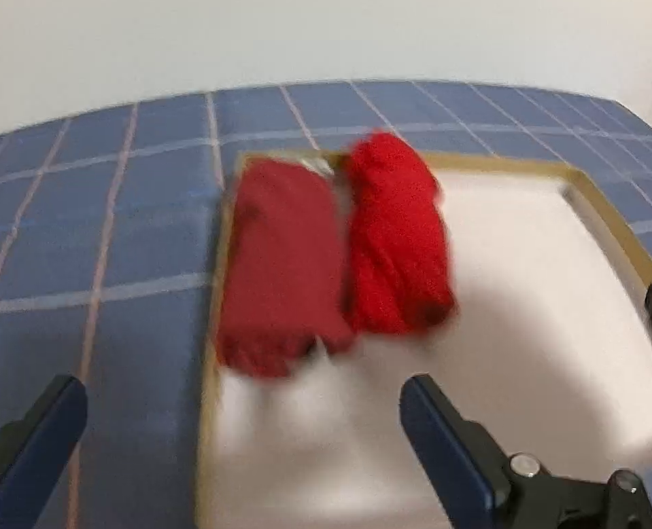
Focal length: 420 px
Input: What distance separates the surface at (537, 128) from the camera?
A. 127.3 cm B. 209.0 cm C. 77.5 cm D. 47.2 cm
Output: D.
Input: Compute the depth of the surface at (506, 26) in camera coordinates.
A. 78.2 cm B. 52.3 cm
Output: B.
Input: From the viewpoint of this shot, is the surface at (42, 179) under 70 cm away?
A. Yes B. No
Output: A.
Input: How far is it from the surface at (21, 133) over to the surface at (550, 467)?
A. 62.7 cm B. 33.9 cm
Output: A.
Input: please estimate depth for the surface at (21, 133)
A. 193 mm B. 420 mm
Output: B.
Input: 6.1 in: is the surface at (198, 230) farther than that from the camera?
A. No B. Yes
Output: B.
